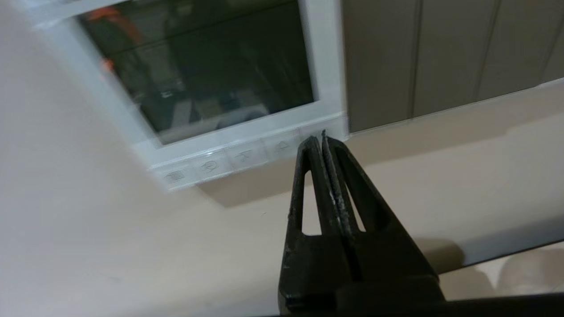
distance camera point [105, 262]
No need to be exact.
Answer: Approximately 21 cm
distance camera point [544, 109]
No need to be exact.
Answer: Approximately 17 cm
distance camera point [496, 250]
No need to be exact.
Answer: Approximately 28 cm
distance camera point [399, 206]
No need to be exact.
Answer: Approximately 21 cm
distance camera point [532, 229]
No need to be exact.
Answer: Approximately 26 cm
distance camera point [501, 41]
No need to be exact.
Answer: Approximately 13 cm
